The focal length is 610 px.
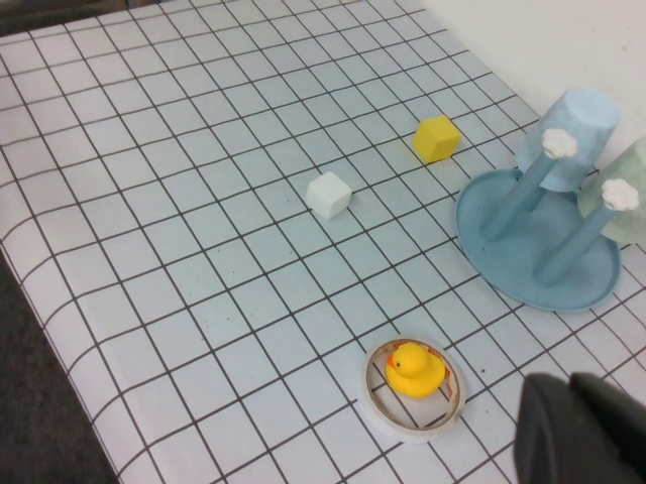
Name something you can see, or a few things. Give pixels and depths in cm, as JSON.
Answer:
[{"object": "yellow duck", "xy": [415, 370], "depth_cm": 49.6}]

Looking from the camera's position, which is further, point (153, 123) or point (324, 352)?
point (153, 123)

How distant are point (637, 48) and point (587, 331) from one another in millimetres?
326

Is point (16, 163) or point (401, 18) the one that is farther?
point (401, 18)

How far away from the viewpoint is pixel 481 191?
66.7 cm

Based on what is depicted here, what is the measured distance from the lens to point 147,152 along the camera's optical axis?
61.2 centimetres

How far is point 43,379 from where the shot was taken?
47.91 inches

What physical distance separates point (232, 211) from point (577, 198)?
36.2 cm

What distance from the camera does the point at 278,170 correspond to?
63.1 cm

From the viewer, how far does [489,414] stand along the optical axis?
524 millimetres

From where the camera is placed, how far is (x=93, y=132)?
2.013ft

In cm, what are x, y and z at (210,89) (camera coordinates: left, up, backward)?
(11.7, 17.9, -67.7)

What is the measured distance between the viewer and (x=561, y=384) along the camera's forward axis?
106 millimetres

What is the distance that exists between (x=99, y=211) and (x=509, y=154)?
0.458m

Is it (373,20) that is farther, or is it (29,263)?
(373,20)

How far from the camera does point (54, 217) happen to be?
21.70 inches

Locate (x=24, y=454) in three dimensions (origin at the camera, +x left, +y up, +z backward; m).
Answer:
(0.541, -0.381, -1.143)

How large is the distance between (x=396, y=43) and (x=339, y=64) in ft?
0.311
